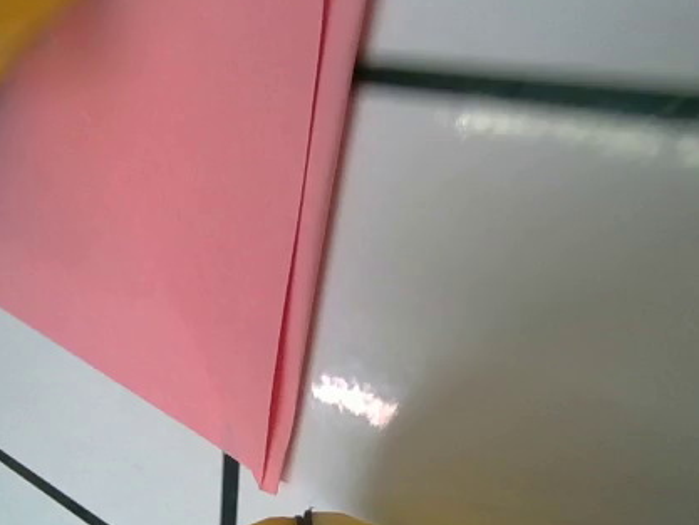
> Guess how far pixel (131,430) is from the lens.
It's roughly 12.7 centimeters from the lens.
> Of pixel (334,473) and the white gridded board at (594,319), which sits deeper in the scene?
Pixel (334,473) is the farther one.
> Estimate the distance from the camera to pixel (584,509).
Looks like 8.1 centimeters.
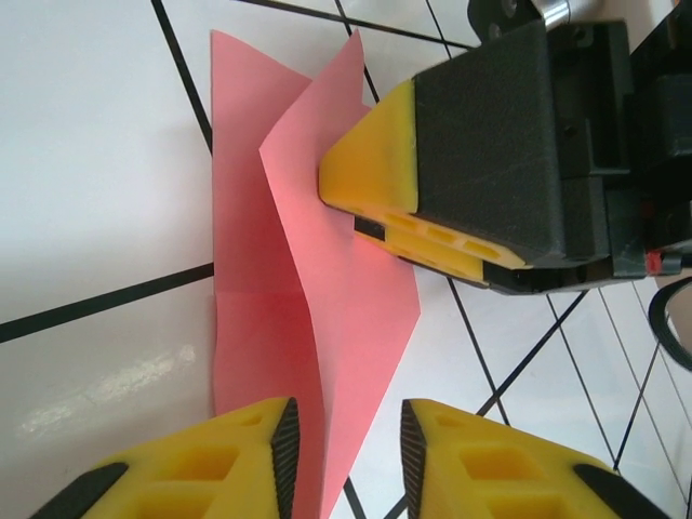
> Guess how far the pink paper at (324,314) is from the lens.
It's roughly 13.9 centimeters from the lens.
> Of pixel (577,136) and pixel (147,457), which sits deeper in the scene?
Pixel (577,136) is the farther one.
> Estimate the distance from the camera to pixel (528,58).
Looks like 10.3 centimeters.
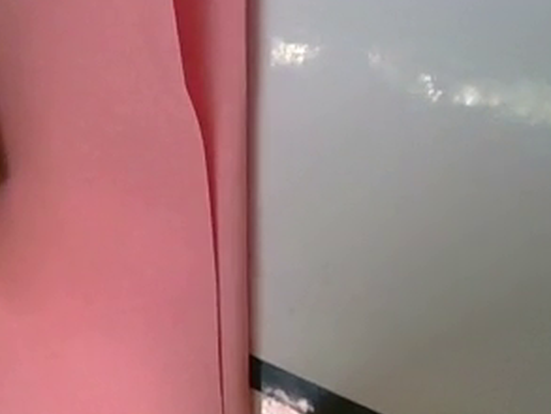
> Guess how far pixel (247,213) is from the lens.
It's roughly 8.1 centimeters from the lens.
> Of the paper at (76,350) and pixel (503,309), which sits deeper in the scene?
The paper at (76,350) is the farther one.
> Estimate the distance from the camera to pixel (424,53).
Looks like 6.8 centimeters.
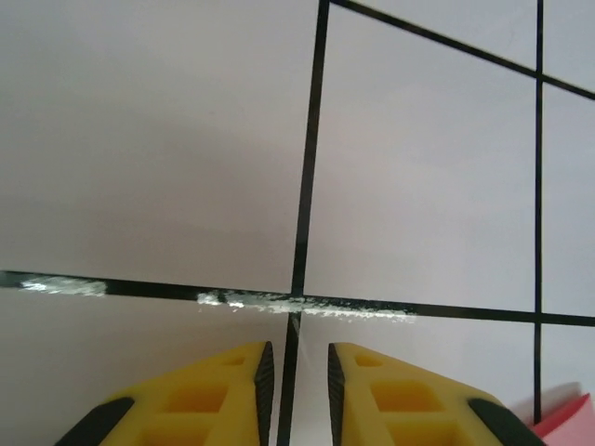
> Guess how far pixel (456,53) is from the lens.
It's roughly 13.9 centimeters from the lens.
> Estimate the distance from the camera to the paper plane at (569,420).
Looks like 13.8 centimeters.
